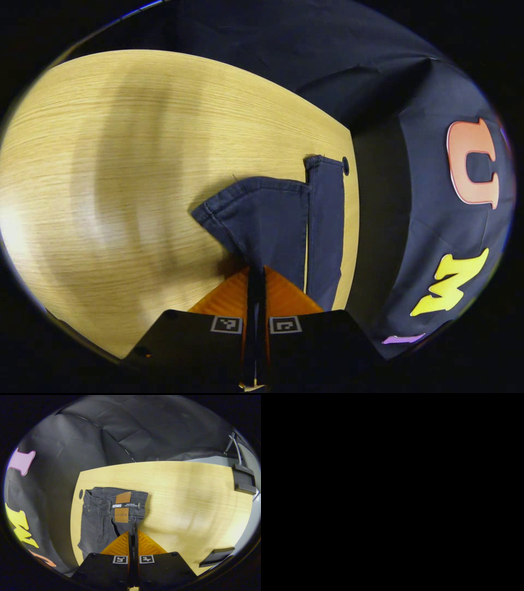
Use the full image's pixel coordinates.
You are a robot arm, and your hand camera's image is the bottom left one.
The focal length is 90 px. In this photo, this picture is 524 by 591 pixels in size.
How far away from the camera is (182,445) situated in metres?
0.569

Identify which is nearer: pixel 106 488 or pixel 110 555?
pixel 110 555

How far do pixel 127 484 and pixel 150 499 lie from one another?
0.078 meters

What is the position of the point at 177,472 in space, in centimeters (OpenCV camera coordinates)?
(9.4, -4.7, 15.2)

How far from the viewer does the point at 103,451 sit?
56.6 cm

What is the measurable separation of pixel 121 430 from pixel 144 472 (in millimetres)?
591

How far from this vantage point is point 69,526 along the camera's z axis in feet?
1.575

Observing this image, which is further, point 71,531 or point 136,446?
point 136,446

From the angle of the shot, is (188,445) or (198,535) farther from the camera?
(188,445)

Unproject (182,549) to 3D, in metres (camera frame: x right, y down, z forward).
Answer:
(0.095, 0.117, 0.107)

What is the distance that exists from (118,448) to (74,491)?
21.05 inches

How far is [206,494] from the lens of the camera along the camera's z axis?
0.364 feet

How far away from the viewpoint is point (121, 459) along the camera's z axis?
2.396ft

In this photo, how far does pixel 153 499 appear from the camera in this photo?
0.561 ft

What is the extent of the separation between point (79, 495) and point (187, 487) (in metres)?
0.490

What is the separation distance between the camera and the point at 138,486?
0.654 ft

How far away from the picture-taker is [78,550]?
365 mm
